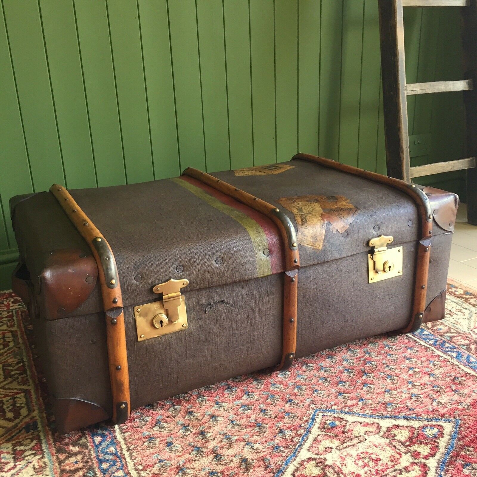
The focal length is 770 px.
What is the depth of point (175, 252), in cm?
140.1
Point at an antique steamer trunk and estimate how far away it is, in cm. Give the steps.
Location: (221, 278)
Endpoints: (30, 311), (451, 234)
Size in pixels = sqrt((451 - 30)^2 + (311 - 234)^2) = 428 px
Actual size: about 82.7 cm
Depth = focal length * actual size / size in pixels = 770 * 82.7 / 428 = 148.8 cm
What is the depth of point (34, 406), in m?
1.498
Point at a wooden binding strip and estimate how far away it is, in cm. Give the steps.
Location: (108, 302)
Endpoints: (61, 185), (126, 420)
Size in pixels = sqrt((126 - 61)^2 + (420 - 185)^2) = 244 px
Actual size: about 43.2 cm
Depth = focal length * actual size / size in pixels = 770 * 43.2 / 244 = 136.3 cm
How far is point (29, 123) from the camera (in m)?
1.972
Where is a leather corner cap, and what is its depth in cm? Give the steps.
Location: (66, 281)
Endpoints: (47, 319), (82, 250)
Size in pixels = sqrt((82 - 47)^2 + (319 - 250)^2) = 77 px
Actual size: about 13.1 cm
Depth = focal length * actual size / size in pixels = 770 * 13.1 / 77 = 131.0 cm
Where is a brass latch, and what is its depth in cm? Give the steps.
Location: (162, 311)
Endpoints: (139, 340), (188, 280)
Size in pixels = sqrt((188 - 139)^2 + (340 - 280)^2) = 77 px
Actual size: about 14.0 cm
Depth = focal length * actual size / size in pixels = 770 * 14.0 / 77 = 140.0 cm
